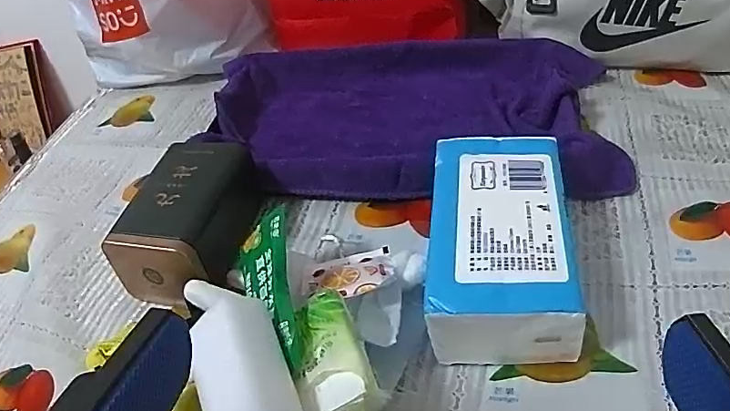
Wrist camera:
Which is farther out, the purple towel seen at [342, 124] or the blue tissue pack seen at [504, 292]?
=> the purple towel
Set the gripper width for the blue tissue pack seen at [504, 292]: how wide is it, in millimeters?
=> 87 millimeters
